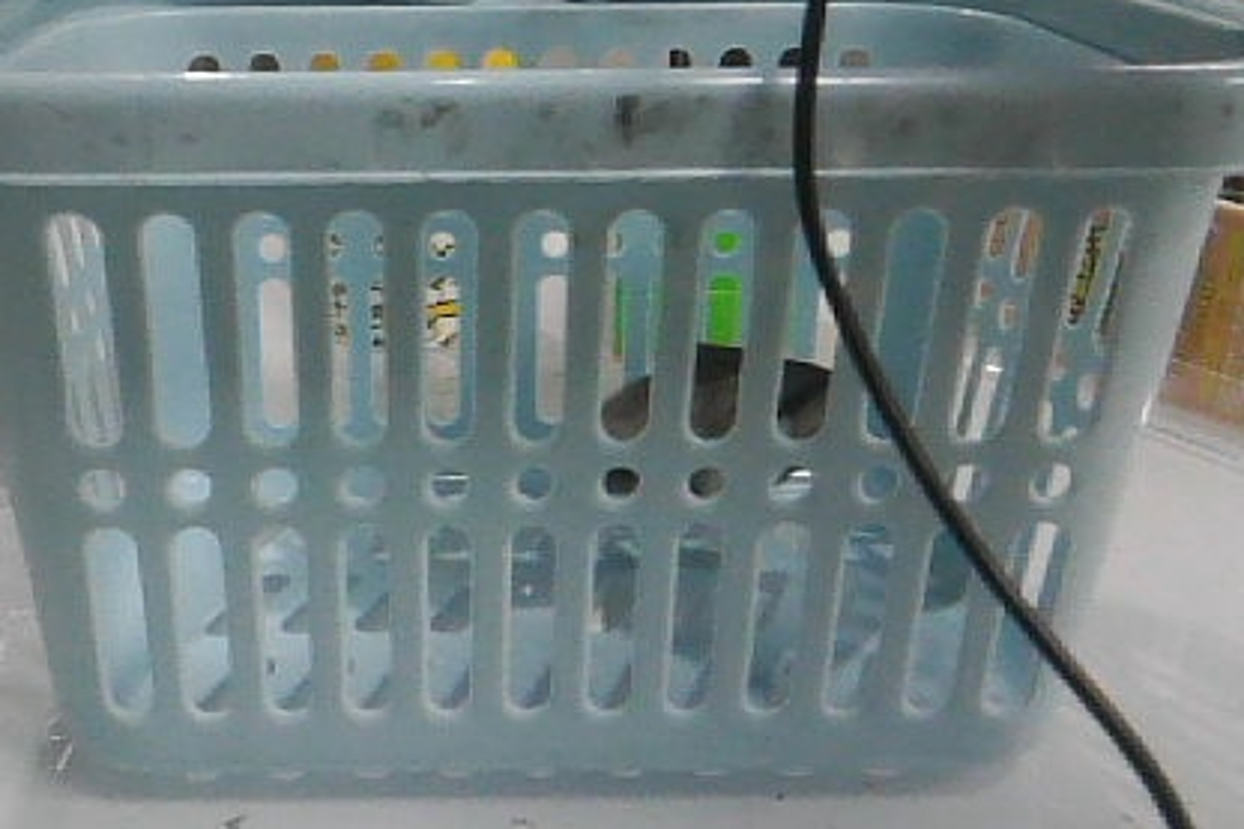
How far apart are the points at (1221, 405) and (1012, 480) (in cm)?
28.0
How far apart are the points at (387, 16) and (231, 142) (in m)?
0.22
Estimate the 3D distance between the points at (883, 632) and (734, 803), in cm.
5.9
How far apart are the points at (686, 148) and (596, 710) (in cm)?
14.4
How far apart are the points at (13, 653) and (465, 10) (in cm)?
24.5
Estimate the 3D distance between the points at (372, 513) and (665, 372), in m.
0.07
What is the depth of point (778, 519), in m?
0.33
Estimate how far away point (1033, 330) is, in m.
0.31
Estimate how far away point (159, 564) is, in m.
0.33
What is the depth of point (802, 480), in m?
0.32
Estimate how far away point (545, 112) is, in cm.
26.9
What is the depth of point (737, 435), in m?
0.32
